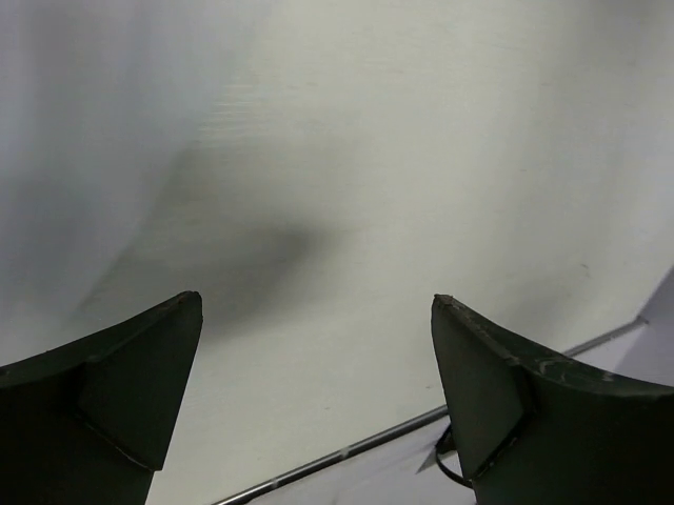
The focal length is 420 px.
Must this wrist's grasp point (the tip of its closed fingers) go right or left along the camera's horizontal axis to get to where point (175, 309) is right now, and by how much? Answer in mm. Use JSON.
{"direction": "left", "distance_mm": 42}

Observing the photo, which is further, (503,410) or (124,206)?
(124,206)

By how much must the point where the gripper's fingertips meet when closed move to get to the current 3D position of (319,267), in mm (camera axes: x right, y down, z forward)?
(0, -11, 68)

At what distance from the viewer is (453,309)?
0.404 feet

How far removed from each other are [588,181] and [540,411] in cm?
29.0

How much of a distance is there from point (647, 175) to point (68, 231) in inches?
16.29

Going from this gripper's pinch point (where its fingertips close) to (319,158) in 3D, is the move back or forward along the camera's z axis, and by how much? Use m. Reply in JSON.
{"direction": "forward", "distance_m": 0.031}

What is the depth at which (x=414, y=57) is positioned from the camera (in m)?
0.175

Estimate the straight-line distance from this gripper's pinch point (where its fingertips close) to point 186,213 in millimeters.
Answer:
63

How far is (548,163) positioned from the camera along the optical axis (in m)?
0.265

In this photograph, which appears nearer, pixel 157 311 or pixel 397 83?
pixel 157 311

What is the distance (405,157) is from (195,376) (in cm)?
15.6

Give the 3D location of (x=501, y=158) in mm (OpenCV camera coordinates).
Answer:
(101, -57, 240)

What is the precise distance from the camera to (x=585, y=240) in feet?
1.159

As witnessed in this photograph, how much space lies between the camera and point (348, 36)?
15.6 centimetres

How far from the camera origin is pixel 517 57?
0.203m

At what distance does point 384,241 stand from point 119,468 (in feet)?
0.550

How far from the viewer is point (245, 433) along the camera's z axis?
0.269 meters

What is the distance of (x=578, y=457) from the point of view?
0.061 meters

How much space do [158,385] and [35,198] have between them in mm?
77

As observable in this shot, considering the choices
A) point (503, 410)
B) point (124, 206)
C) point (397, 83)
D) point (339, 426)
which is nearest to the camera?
point (503, 410)

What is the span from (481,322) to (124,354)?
0.090 meters

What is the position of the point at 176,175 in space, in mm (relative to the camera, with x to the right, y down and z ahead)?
(-57, -30, 154)

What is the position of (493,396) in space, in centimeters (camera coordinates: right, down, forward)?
(3.7, 3.1, 9.2)

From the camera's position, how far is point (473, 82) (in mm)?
198

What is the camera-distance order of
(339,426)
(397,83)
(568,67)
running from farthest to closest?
(339,426) > (568,67) > (397,83)

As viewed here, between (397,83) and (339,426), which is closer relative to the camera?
(397,83)
